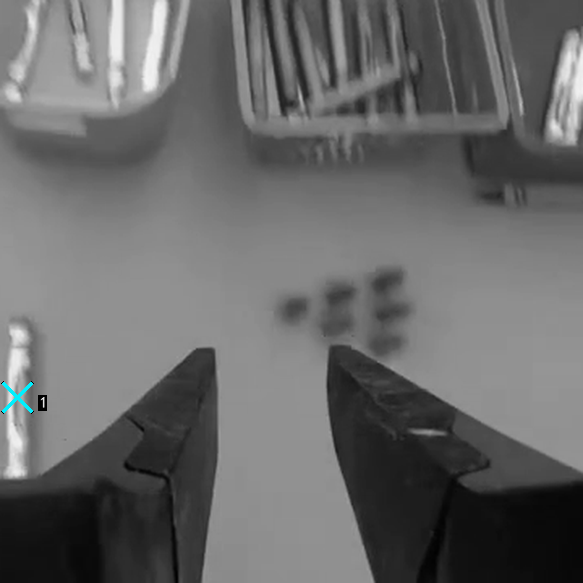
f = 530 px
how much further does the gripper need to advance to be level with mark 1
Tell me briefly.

3.9 inches forward.

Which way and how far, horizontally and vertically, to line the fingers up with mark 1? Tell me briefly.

3.9 inches left and 2.6 inches down.

